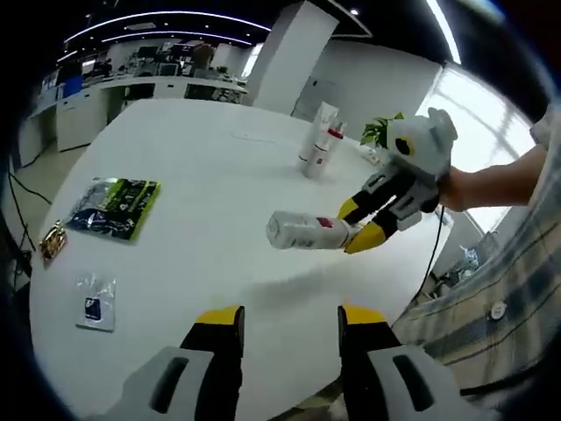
Q1. Depth of the white tabletop @ (184, 228) from the viewer? Reply in plain English.
A1. Depth: 8.3 inches.

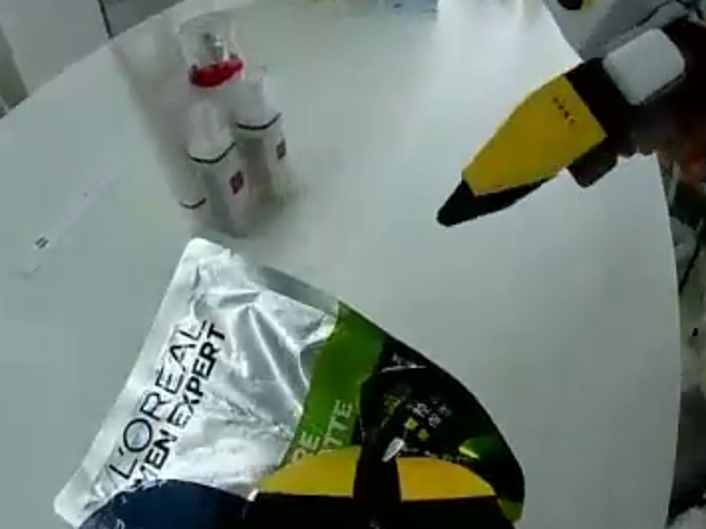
Q2. Depth of the white table @ (12, 352) from the viewer? Reply in plain English.
A2. Depth: 11.0 inches.

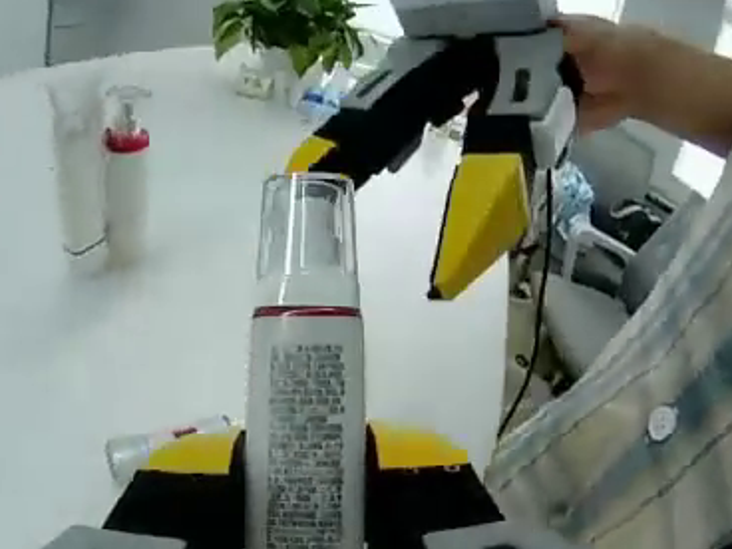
Q3. Depth of the spot at pixel (24, 12) from the viewer? Reply in plain English.
A3. Depth: 61.2 inches.

